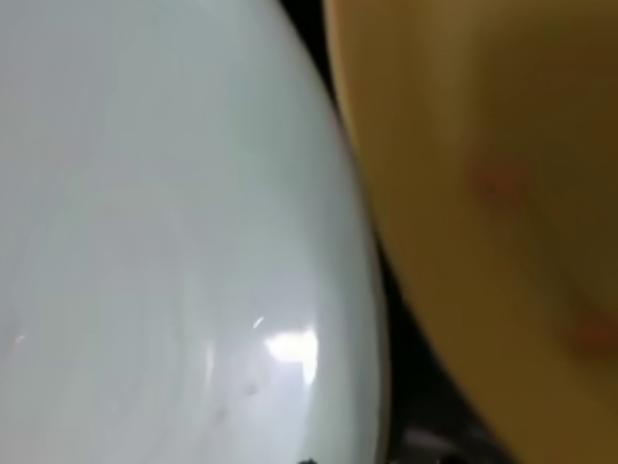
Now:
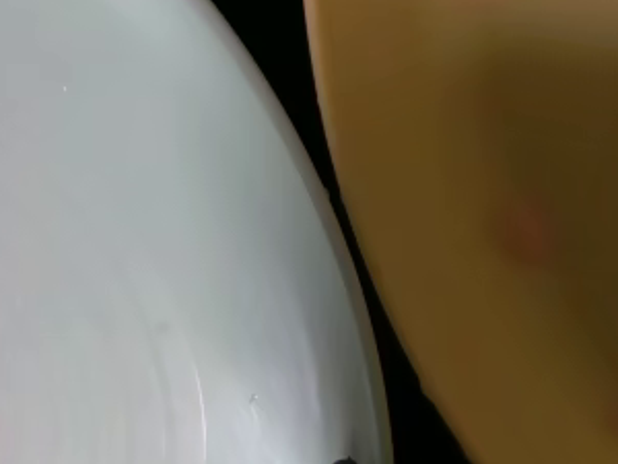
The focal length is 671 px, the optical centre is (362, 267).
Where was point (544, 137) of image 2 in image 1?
[487, 86]
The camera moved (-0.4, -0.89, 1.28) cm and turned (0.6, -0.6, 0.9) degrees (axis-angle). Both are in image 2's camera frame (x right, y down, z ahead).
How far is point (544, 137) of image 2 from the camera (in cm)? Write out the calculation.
Match in image 1: (487, 86)
Lens distortion: small
With the camera's turn undone = (487, 86) rotated by (-0.6, 0.6, -0.9) degrees = (491, 91)
Shift in x = 491 - 544 = -53 px
Pixels from centre = 491 - 362 = 129 px
Depth = (focal length * move right - pixels from centre * move ahead) / shift = (671 * (-0.4) - 129 * 1.28) / (-53) = (-268.4 - 165.12) / (-53) = -433.52 / (-53) = 8.2 cm
